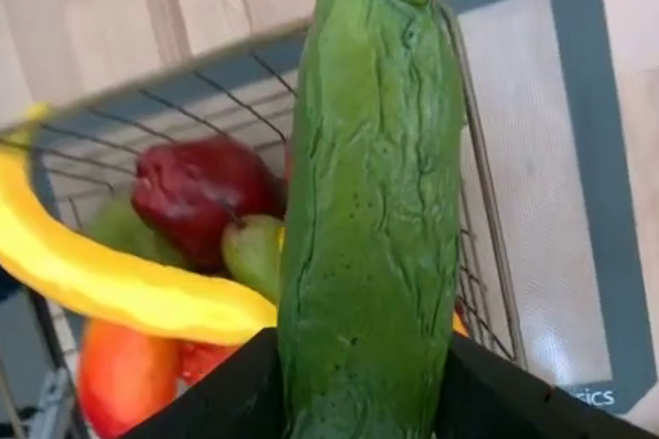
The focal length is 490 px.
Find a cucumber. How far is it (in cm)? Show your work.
Location: (369, 267)
Edge pixels: (284, 252), (456, 265)
Span in the image = sqrt((456 - 284)**2 + (265 - 252)**2) = 172 px
Real span ~ 3.0 cm
Depth = focal length * real span / span in the image = 490 * 3.0 / 172 = 8.5 cm
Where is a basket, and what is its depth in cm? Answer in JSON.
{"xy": [225, 95], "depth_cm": 34.0}
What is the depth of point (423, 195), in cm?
8.1
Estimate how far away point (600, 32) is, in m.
0.28
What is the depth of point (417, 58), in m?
0.08
